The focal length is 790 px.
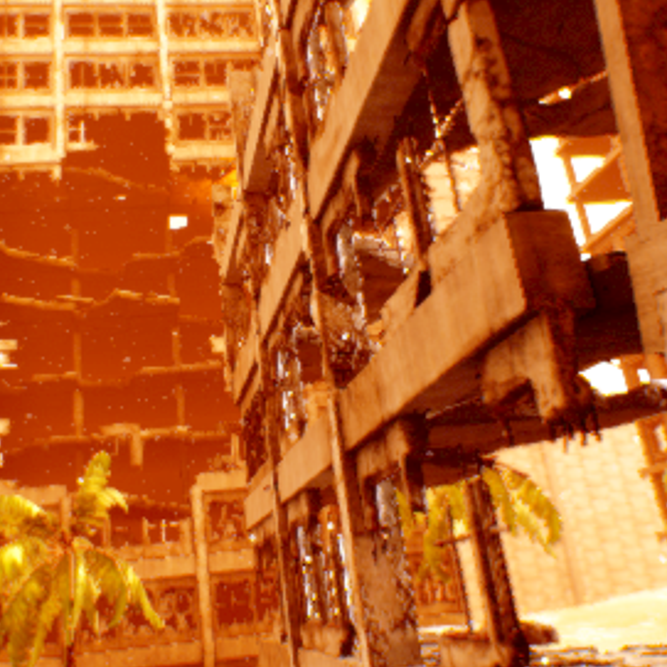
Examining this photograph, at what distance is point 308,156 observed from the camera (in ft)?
35.1

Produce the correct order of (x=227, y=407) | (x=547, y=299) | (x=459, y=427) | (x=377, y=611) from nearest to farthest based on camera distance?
1. (x=547, y=299)
2. (x=377, y=611)
3. (x=459, y=427)
4. (x=227, y=407)

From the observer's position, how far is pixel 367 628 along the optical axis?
350 inches

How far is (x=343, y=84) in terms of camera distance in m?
8.53

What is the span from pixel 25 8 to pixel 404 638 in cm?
3704

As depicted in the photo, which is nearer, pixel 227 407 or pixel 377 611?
pixel 377 611

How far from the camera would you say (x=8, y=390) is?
36822 millimetres

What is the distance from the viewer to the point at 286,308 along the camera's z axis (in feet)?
42.4

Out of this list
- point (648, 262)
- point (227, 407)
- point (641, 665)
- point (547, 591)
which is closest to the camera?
point (648, 262)

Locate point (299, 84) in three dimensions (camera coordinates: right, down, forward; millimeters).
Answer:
(-532, -3566, 11044)

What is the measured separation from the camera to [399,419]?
776cm

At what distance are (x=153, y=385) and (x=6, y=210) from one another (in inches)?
456

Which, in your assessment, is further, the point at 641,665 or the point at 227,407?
the point at 227,407

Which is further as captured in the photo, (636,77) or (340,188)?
(340,188)

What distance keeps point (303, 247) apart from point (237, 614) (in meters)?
30.2

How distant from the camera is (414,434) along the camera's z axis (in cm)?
765

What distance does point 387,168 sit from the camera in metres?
9.56

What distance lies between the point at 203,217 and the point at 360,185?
3428cm

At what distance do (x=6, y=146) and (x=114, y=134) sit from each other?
598 cm

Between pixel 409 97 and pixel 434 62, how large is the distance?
57cm

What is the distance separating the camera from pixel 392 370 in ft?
24.9

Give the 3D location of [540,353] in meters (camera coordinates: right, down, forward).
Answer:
(1.25, 0.10, 5.11)

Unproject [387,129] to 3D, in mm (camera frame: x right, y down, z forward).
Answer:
(536, -2196, 8390)
